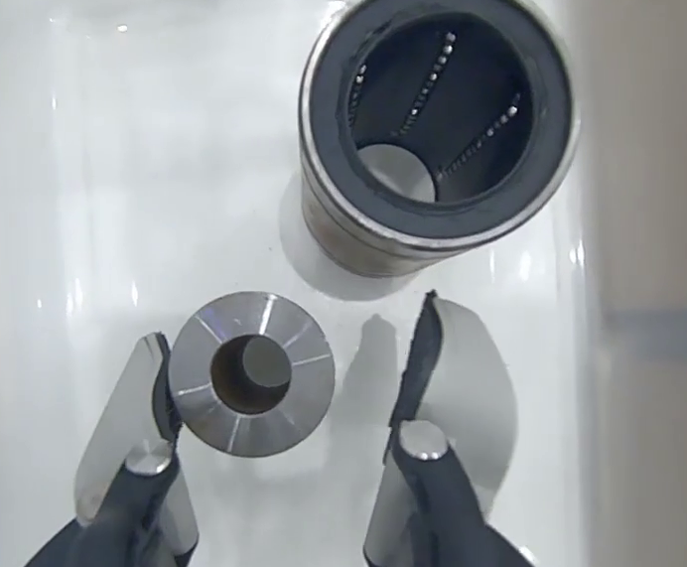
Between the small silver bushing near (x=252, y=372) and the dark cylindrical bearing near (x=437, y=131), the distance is 7.9 cm.
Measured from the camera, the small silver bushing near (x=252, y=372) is 11.0 cm away.
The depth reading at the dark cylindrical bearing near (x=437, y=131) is 13.1 cm.
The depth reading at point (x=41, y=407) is 14.8 cm.
